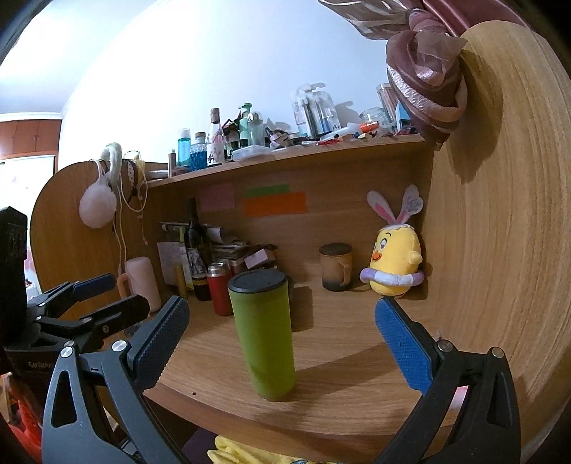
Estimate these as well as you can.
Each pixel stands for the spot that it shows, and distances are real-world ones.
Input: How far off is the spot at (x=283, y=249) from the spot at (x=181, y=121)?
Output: Around 66.0 centimetres.
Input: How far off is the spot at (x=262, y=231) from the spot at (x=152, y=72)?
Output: Around 102.8 centimetres.
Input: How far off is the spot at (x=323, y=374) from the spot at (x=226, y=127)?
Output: Around 67.2 centimetres.
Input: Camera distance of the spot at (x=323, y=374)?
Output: Around 29.2 centimetres.
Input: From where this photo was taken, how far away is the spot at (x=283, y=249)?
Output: Around 70.3 centimetres.
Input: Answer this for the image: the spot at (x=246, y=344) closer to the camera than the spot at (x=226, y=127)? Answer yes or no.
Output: Yes.
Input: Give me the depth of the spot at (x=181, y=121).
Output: Around 74.1 centimetres.
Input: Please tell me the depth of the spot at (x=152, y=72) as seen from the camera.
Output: Around 74.3 centimetres.
